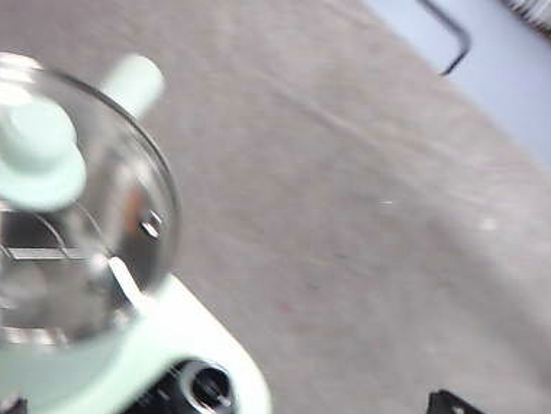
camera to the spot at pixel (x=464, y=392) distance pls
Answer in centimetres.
Depth: 55.3 centimetres.
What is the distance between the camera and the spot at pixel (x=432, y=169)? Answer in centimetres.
Maybe 72.4 centimetres.
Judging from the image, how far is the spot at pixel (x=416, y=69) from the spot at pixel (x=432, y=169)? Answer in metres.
They're about 0.170 metres apart.
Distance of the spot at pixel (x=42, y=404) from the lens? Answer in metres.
Maybe 0.315 metres.
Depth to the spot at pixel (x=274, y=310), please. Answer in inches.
Estimated at 20.2 inches.
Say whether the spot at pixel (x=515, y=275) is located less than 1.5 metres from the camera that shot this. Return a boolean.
true
